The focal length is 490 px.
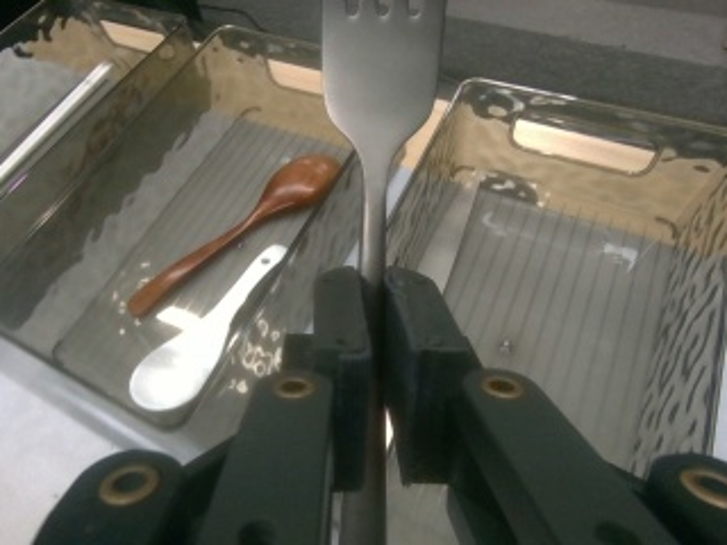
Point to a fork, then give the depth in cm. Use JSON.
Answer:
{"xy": [380, 69], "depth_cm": 8.6}

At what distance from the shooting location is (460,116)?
323 mm

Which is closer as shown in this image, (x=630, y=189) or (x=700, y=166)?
(x=700, y=166)

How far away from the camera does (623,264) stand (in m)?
0.321

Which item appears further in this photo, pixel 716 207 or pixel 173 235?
pixel 173 235

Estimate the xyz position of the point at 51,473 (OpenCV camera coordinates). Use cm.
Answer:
(-18.4, 11.9, 27.4)

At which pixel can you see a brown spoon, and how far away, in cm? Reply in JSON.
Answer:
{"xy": [237, 228], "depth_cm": 34.2}

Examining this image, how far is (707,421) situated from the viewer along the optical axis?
0.202m

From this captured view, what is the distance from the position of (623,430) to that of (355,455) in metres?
0.246

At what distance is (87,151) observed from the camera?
1.072 feet

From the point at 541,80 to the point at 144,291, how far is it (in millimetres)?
1304

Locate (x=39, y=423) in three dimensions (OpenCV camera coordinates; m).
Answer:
(-0.201, 0.094, 0.289)

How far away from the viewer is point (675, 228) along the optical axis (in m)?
0.328

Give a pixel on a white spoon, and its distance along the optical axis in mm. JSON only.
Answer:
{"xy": [191, 346], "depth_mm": 293}

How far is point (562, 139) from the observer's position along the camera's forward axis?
1.044ft

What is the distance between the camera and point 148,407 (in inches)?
10.33

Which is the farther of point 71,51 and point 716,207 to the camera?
point 71,51

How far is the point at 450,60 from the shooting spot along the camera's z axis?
1.410m

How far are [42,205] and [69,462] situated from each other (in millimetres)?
164

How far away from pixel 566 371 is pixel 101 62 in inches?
19.19
